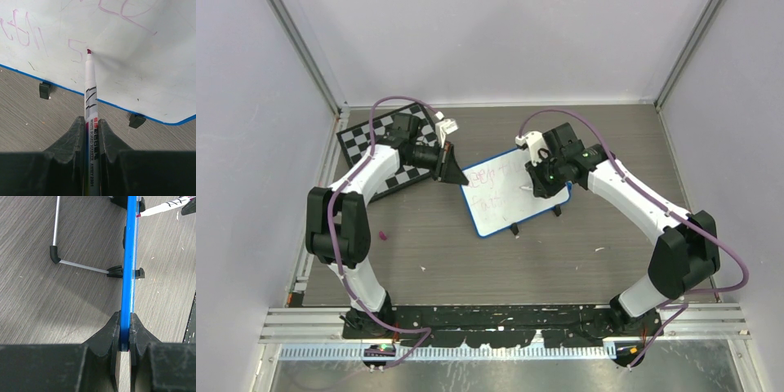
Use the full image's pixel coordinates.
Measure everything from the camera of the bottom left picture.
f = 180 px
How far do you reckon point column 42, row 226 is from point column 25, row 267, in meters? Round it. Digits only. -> 0.07
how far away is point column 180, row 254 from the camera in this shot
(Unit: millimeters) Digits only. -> 432
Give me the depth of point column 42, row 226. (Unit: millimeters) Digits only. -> 273
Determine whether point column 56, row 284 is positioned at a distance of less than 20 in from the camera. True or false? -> true
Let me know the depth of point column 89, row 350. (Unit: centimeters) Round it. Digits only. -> 4
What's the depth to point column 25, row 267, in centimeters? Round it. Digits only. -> 26
